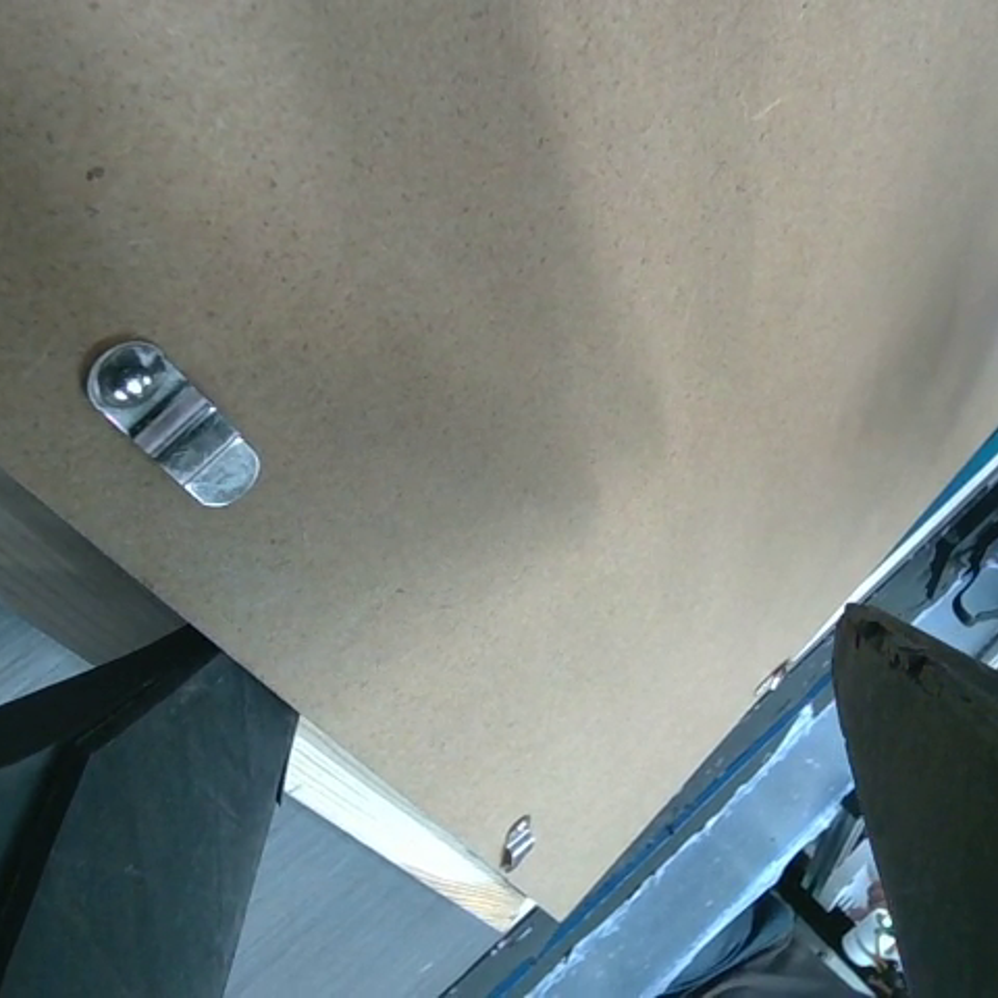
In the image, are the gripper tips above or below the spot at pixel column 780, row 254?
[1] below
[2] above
[1]

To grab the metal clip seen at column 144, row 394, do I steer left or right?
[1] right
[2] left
[2]

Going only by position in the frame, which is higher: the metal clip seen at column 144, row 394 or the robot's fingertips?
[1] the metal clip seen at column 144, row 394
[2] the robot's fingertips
[1]

